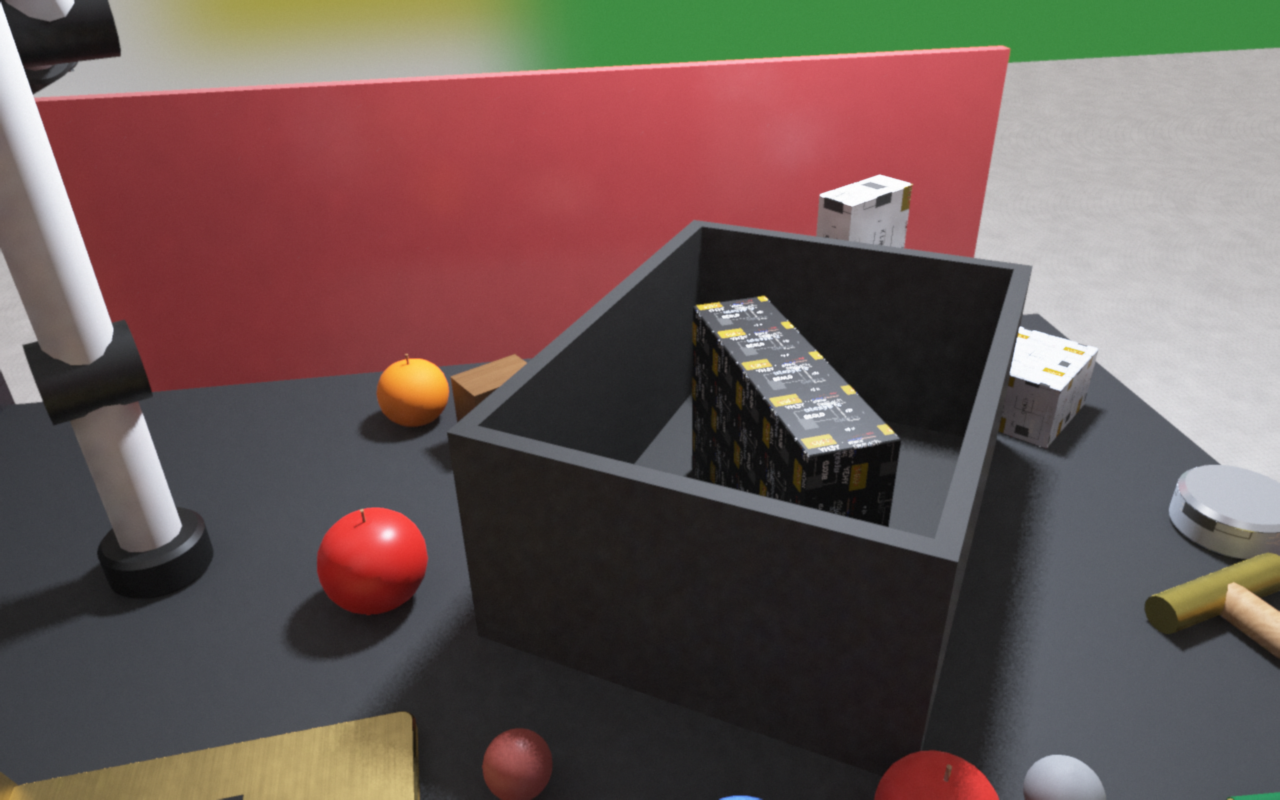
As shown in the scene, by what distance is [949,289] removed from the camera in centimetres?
78.5

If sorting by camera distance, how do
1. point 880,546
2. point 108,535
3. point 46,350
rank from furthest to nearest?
1. point 108,535
2. point 46,350
3. point 880,546

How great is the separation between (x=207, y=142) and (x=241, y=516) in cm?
47.5

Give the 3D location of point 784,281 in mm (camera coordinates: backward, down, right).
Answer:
(-847, -109, 132)

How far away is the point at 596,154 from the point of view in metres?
1.09

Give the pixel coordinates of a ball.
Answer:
(517, 765)

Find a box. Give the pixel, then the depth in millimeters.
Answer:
(784,417), 585 millimeters

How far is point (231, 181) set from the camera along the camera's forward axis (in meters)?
1.04

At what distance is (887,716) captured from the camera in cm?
51.9

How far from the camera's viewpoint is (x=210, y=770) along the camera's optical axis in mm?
543

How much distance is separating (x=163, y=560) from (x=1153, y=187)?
352.2cm

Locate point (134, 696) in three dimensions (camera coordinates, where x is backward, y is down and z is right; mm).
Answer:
(-608, 195, -333)

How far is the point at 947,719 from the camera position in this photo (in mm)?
577

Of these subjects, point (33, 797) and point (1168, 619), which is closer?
point (33, 797)

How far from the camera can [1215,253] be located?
108.95 inches

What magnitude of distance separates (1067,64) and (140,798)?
18.697 ft

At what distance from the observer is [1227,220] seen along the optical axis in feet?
9.85

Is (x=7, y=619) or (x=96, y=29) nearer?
(x=96, y=29)

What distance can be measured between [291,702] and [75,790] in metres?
0.12
